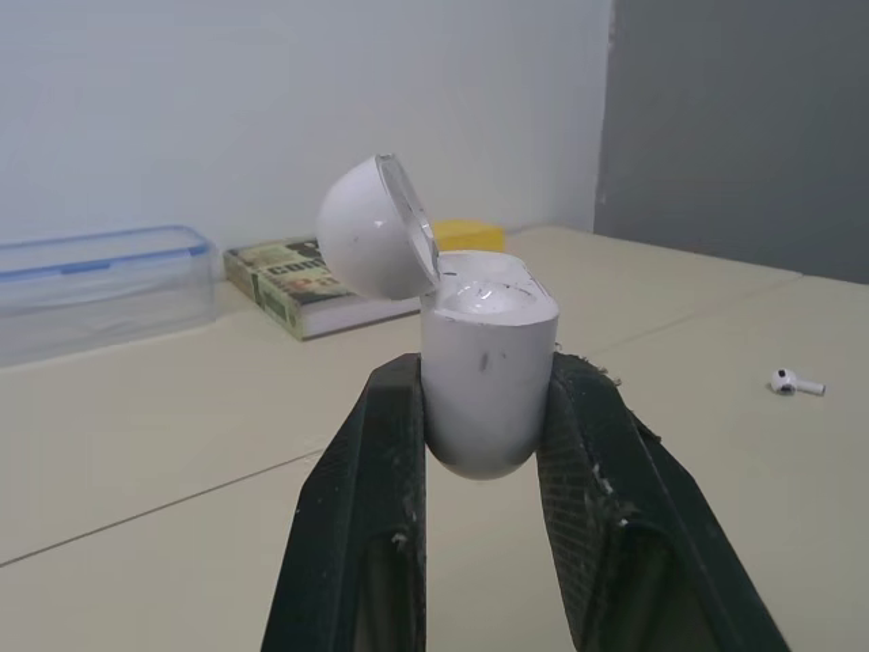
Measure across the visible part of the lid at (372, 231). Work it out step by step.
Real size ≈ 1.9 cm
Edge pixels: (349, 172), (399, 300)
Apparent size = √((399 - 349)² + (300 - 172)²) = 137 px
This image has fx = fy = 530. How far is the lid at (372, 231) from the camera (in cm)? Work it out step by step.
Depth = focal length × real size / apparent size = 530 × 1.9 / 137 = 7.4 cm
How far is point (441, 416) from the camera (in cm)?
8.0
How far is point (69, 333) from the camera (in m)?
0.424
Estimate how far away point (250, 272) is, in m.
0.531
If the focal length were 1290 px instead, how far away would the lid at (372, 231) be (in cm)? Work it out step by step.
Depth = focal length × real size / apparent size = 1290 × 1.9 / 137 = 17.9 cm
